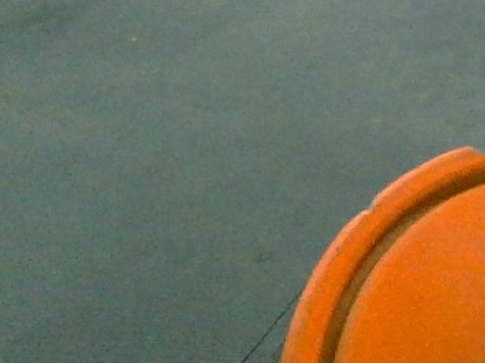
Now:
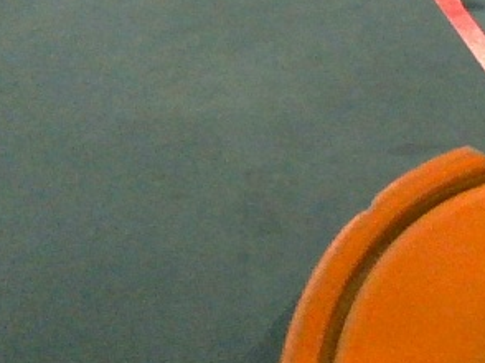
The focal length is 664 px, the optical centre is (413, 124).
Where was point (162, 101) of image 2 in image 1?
[420, 124]
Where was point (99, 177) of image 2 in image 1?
[365, 205]
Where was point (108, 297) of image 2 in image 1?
hidden
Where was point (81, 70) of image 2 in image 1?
[336, 77]
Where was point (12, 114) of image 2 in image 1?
[274, 118]
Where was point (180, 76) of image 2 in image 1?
[435, 97]
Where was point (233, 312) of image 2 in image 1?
out of view
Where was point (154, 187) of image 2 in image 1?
hidden
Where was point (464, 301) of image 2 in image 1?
moved
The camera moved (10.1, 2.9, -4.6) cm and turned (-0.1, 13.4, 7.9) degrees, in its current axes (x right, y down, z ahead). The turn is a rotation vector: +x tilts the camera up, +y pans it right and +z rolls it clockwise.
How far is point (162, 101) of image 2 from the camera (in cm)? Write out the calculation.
Match in image 1: (420, 124)
Lens distortion: small
With the camera's turn undone = (420, 124) rotated by (0.1, -13.4, -7.9) degrees = (263, 133)
Parallax in x = 263 − 162 = 101 px
Pixels from centre = 263 − 413 = -150 px
Depth = (focal length × move right − pixels from centre × move ahead) / parallax = (664 × 10.1 − (-150) × (-4.6)) / 101 = (6706.4 − 690) / 101 = 6016.4 / 101 = 59.6 cm
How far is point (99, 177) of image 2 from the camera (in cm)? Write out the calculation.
Match in image 1: (365, 205)
Lens distortion: small
With the camera's turn undone = (365, 205) rotated by (0.1, -13.4, -7.9) degrees = (216, 224)
Parallax in x = 216 − 99 = 117 px
Pixels from centre = 216 − 413 = -197 px
Depth = (focal length × move right − pixels from centre × move ahead) / parallax = (664 × 10.1 − (-197) × (-4.6)) / 117 = (6706.4 − 906.2) / 117 = 5800.2 / 117 = 49.6 cm
